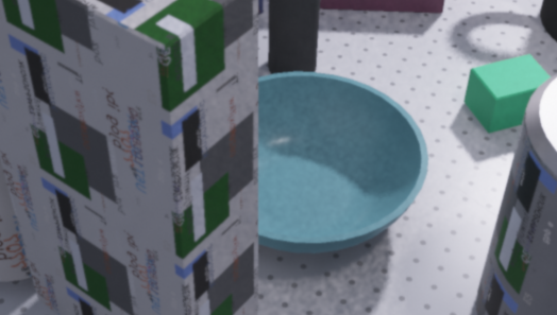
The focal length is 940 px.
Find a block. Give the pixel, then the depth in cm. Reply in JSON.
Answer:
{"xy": [503, 91], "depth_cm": 45.4}

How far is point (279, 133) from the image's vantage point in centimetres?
45.1

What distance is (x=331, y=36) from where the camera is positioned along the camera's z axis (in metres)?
0.521

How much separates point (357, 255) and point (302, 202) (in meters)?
0.036

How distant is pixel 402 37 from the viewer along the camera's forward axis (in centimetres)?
52.1

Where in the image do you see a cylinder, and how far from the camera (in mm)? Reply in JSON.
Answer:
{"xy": [293, 13], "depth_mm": 462}

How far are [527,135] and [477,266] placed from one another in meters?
0.110

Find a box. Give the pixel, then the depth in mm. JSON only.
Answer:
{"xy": [122, 128], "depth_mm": 266}

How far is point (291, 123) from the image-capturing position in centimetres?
45.3

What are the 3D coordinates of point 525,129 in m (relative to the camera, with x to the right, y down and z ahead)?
(0.082, -0.009, 0.315)

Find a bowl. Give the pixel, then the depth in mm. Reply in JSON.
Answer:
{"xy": [333, 161], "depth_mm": 446}

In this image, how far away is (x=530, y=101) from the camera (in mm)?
323

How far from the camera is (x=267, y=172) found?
0.440m

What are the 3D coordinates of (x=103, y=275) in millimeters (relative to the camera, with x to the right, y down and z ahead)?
(-62, 42, 334)

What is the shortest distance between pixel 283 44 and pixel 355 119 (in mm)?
60

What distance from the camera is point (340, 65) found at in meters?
0.503

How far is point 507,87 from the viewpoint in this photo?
45.6cm
